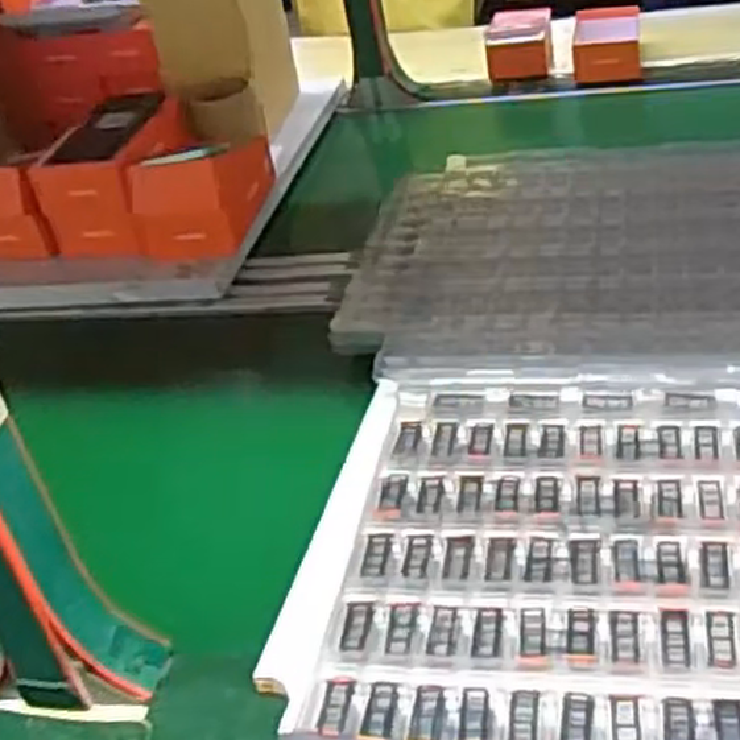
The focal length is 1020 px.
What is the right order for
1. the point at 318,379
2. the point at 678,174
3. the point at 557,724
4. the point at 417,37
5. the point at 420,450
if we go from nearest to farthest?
the point at 557,724, the point at 420,450, the point at 678,174, the point at 417,37, the point at 318,379

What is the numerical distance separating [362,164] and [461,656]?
3.205 feet

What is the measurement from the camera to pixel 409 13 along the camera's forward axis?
177.6cm

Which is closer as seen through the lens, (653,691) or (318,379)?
(653,691)

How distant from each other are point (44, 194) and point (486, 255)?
48.3 centimetres

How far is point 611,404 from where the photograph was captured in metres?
0.784

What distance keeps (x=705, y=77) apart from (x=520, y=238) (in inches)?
22.83

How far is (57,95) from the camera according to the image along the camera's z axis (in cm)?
135.4

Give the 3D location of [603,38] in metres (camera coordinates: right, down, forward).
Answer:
(0.335, -0.474, 1.394)

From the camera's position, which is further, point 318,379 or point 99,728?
point 318,379

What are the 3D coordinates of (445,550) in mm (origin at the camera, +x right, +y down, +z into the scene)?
(52, 118, 694)

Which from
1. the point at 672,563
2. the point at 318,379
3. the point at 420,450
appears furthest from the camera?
the point at 318,379

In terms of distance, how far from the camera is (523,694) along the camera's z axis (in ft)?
1.980

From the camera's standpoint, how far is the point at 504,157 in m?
1.127

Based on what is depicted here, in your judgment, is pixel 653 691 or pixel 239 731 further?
pixel 239 731

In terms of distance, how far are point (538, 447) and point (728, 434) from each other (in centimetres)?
13.9

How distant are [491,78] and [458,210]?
0.498 metres

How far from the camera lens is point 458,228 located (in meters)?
1.005

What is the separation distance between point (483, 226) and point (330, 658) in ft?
1.613

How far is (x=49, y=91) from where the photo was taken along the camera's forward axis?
1.351 metres

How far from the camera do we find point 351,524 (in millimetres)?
729

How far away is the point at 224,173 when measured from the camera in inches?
43.03

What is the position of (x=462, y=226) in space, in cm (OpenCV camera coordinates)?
(9.3, -14.5, 100.5)
